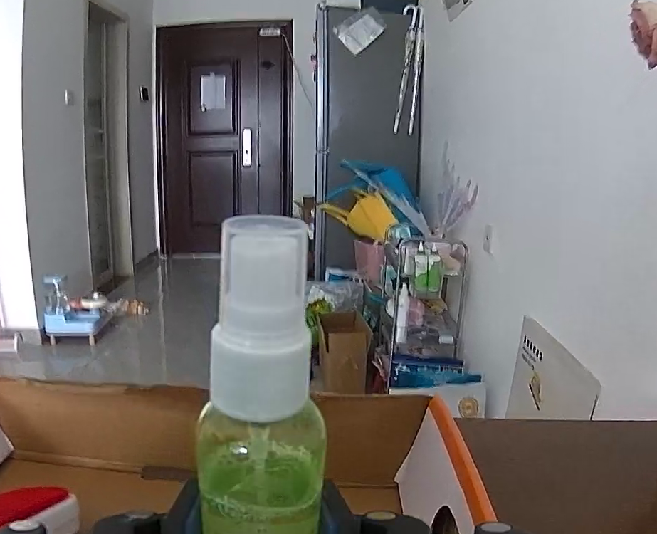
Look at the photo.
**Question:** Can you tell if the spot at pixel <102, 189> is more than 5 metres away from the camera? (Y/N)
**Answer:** N

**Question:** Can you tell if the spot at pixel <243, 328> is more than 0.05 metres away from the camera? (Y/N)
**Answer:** Y

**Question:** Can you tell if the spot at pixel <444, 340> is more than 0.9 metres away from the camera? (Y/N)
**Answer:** Y

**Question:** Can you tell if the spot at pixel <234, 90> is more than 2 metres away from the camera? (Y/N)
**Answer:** Y

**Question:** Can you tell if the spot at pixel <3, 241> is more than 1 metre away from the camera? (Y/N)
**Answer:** Y

